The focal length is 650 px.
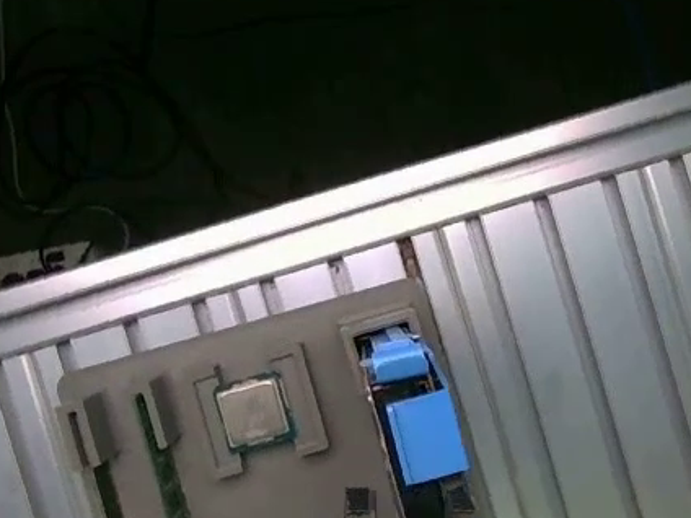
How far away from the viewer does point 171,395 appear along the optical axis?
1.142ft

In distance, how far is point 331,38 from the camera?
3.928 ft

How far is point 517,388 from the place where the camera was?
35.8 centimetres

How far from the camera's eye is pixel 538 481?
13.95 inches

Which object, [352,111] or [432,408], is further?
[352,111]

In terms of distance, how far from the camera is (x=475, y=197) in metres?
0.358

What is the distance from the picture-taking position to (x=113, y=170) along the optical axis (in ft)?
3.966

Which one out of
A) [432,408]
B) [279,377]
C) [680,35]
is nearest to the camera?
[432,408]

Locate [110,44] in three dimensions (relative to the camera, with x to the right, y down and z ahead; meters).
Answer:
(-0.434, -0.396, 1.209)

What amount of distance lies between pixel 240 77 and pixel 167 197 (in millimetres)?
260

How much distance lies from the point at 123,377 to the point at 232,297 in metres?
0.073

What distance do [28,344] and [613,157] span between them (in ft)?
1.125

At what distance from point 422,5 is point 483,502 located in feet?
3.403

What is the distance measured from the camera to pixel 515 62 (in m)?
1.191

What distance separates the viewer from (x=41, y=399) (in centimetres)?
36.3

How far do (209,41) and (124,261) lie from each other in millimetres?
941

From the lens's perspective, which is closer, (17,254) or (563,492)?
(563,492)

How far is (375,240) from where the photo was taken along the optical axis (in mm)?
359

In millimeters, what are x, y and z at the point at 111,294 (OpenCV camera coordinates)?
(-130, 20, 363)

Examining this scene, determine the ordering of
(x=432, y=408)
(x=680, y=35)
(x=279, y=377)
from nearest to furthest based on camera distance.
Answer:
(x=432, y=408) → (x=279, y=377) → (x=680, y=35)

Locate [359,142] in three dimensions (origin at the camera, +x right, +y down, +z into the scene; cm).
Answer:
(2.6, -21.5, 119.5)

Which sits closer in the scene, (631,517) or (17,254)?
(631,517)

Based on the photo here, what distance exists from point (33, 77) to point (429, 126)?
0.740 metres
